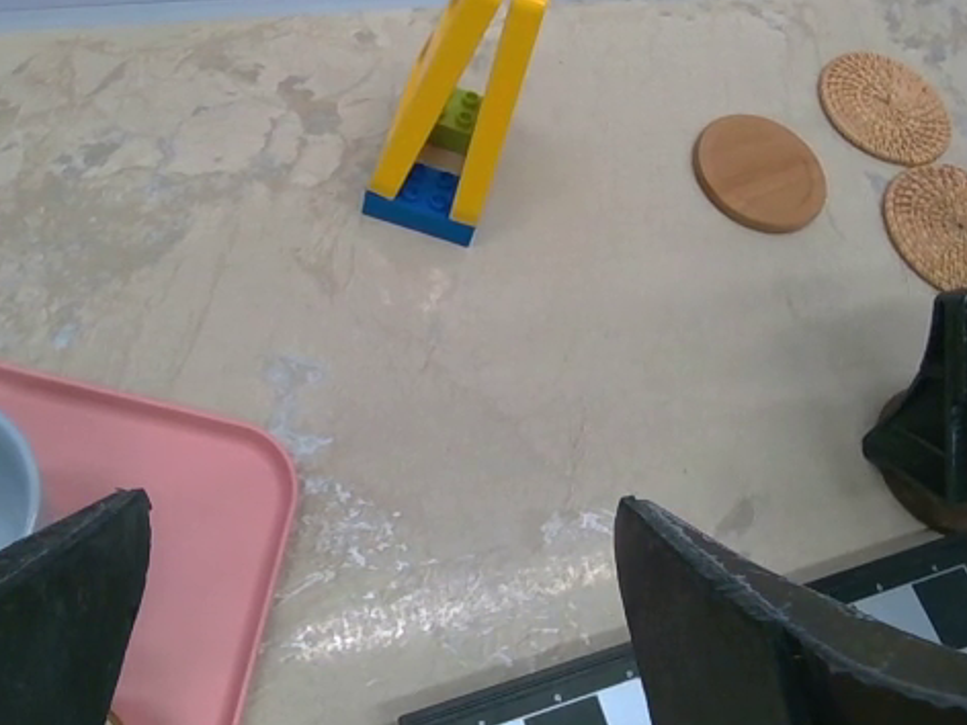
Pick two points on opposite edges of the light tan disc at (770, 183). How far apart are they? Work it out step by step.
Physical size ≈ 9.0 cm
Edge pixels: (710, 123), (808, 221)
Size in pixels = √((808 − 710)² + (221 − 123)²) = 139 px
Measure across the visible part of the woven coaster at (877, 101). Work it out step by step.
Physical size ≈ 10.2 cm
Edge pixels: (819, 75), (950, 141)
Size in pixels = √((950 − 819)² + (141 − 75)²) = 147 px
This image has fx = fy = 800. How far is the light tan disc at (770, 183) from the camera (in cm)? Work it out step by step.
Distance = focal length × physical size ÷ size in pixels = 800 × 9.0 ÷ 139 = 51.8 cm
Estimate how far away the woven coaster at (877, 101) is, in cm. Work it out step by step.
Distance = focal length × physical size ÷ size in pixels = 800 × 10.2 ÷ 147 = 55.5 cm
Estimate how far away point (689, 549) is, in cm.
11.3
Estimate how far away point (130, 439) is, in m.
0.376
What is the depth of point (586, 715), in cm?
34.4
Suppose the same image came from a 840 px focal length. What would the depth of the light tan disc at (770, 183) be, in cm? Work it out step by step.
Distance = focal length × physical size ÷ size in pixels = 840 × 9.0 ÷ 139 = 54.4 cm
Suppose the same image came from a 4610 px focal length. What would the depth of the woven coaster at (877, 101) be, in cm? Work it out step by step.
Distance = focal length × physical size ÷ size in pixels = 4610 × 10.2 ÷ 147 = 319.9 cm
